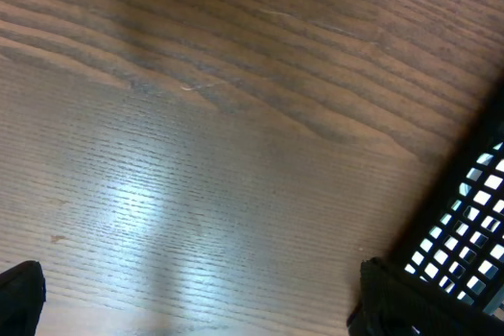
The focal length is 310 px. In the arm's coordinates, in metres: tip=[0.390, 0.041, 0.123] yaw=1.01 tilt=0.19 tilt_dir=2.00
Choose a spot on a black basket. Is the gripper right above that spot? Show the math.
Black basket: pixel (455, 249)
Going straight down, the gripper lands at: (191, 156)
Gap right in the picture: about 0.182 m
Gap up in the picture: about -0.058 m
Picture right, in the arm's axes = (cos(yaw), sin(yaw)) = (cos(1.01), sin(1.01)) = (0.532, 0.847)
Picture up, in the arm's axes = (-sin(yaw), cos(yaw)) = (-0.847, 0.532)
Move = gap right * picture right + gap up * picture up = 0.182 * (0.532, 0.847) + (-0.058) * (-0.847, 0.532) = (0.146, 0.123) m
New position = tip + move = (0.390, 0.041) + (0.146, 0.123) = (0.536, 0.164) m
Length of the move = sqrt(0.146^2 + 0.123^2) = 0.191 m
Lined up (within 0.02 m)? 0.191 >= 0.02, so no
